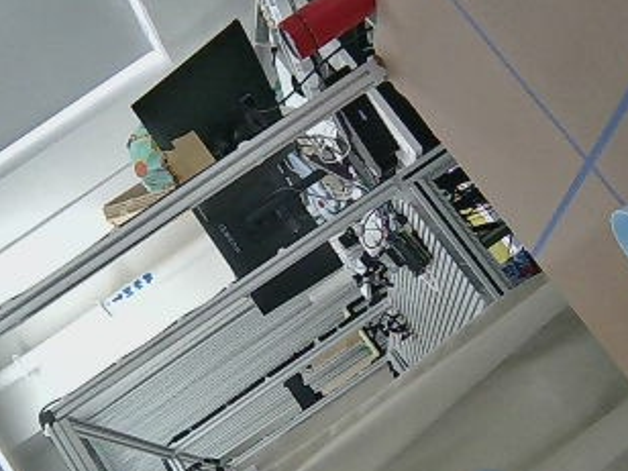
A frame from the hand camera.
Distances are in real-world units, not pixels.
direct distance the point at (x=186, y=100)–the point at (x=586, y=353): 108 centimetres.
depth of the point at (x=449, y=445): 193 centimetres.
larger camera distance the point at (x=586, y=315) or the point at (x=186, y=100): The point at (x=186, y=100).
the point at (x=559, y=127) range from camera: 105 centimetres.
